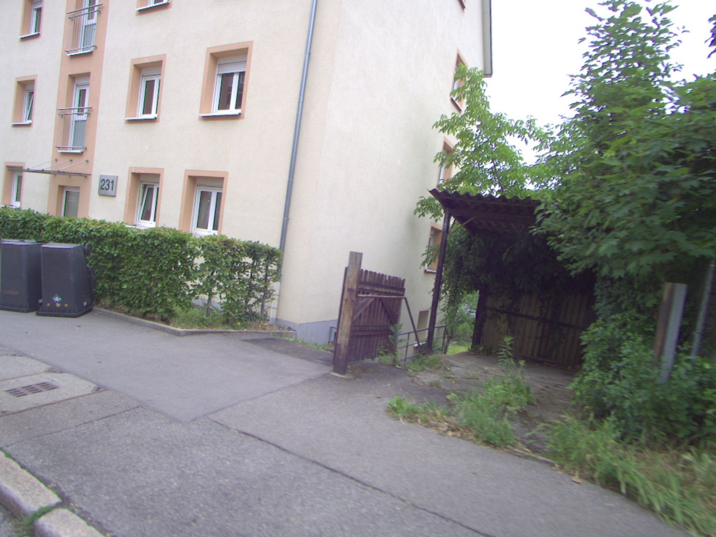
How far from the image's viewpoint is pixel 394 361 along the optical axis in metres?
6.20

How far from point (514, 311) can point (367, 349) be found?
5999mm

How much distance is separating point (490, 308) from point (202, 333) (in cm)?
724

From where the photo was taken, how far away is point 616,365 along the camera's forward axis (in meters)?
4.30

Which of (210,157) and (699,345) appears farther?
(210,157)

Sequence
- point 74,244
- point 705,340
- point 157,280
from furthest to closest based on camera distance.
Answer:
point 74,244, point 157,280, point 705,340

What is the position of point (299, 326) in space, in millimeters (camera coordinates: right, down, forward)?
(-1129, 1071, 8311)

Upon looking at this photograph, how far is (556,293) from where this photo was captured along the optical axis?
33.7ft

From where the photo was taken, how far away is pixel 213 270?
21.2ft

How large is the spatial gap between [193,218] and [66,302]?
14.0 feet

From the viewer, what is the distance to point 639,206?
3393 millimetres

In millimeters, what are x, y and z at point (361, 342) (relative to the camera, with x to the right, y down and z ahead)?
(42, 920, 5683)

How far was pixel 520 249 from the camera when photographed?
849cm

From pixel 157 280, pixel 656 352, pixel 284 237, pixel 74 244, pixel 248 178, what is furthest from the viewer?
pixel 248 178

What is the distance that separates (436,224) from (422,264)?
2712 millimetres

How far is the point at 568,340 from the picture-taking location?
1030 centimetres

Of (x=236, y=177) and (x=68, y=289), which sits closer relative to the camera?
(x=68, y=289)

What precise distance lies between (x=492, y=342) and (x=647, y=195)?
7524 millimetres

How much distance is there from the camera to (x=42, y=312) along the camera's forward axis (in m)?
6.24

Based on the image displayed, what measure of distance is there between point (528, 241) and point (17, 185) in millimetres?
15800

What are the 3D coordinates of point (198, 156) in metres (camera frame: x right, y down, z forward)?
(-3.59, -2.41, 9.78)

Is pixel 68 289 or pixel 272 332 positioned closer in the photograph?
pixel 68 289

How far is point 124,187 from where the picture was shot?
36.0 feet
